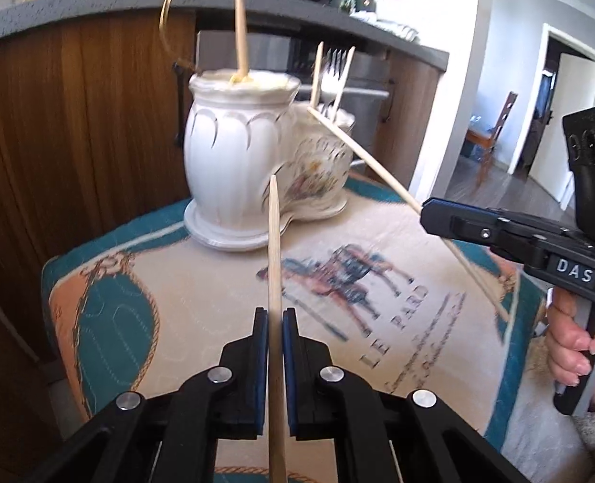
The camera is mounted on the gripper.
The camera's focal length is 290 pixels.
Seen from the camera, point 70,374 lies at a depth of 0.15 metres.
The camera depth at point 88,363 is 0.15 metres.
In this image, the depth of point 216,179 is roughly 0.21 metres.
Of point 376,370 and point 335,77, nearest the camera position is point 376,370.
The real-world distance between point 335,77 and point 261,234 is approximately 0.20 metres.
The depth of point 261,234 is 0.26 metres.
The actual distance between point 376,370 and point 159,304 is close to 0.17 metres.
